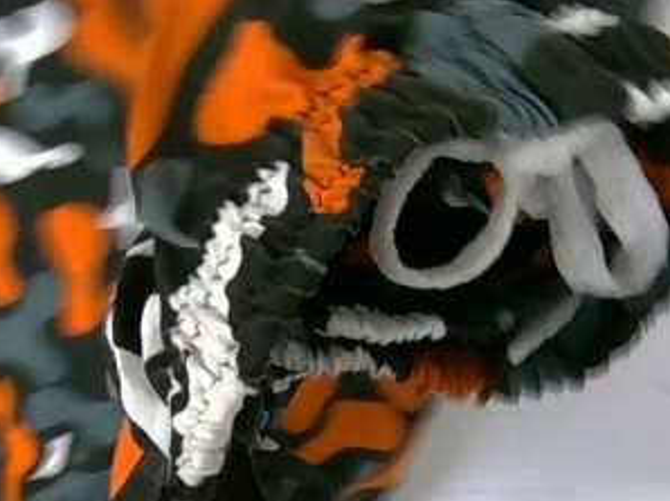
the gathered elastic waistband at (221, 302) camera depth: 113 millimetres
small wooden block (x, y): no small wooden block in view
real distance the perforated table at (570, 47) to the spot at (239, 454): not in view
